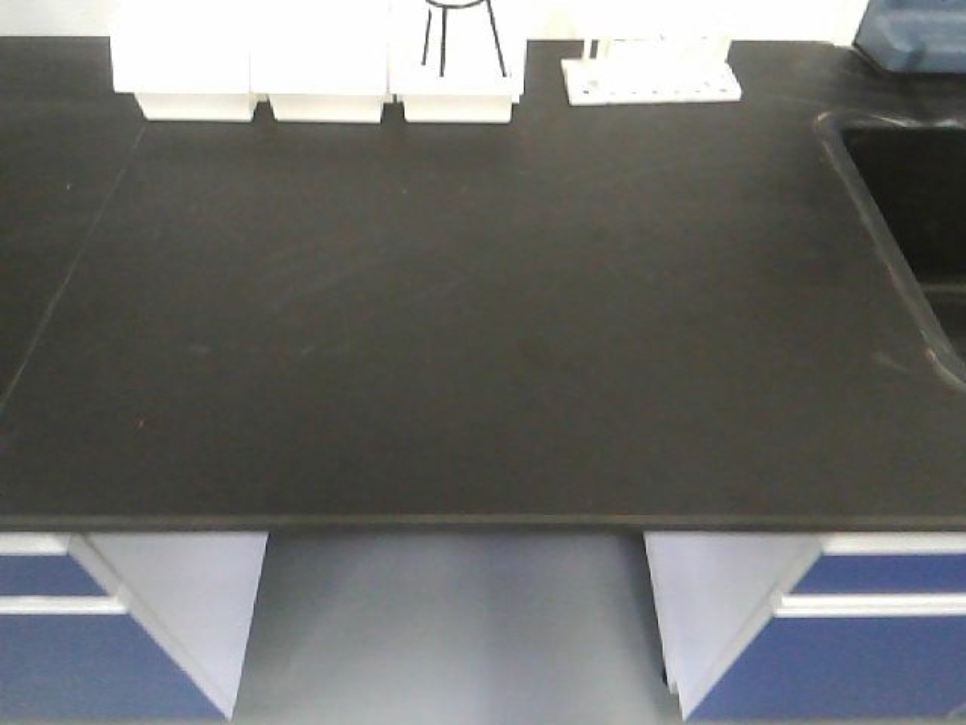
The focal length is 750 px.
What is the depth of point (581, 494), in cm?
59.0
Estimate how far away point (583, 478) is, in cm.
60.2
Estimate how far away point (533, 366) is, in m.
0.68
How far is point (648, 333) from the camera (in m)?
0.70
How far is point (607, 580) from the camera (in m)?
1.34
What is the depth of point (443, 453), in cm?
61.2
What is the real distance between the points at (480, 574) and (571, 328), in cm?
77.6
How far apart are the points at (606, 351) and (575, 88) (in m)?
0.44
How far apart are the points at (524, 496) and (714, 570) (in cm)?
49.3
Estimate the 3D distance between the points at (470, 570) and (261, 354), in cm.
80.4
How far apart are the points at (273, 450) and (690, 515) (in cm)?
33.8
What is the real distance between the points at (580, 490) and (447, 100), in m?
0.52
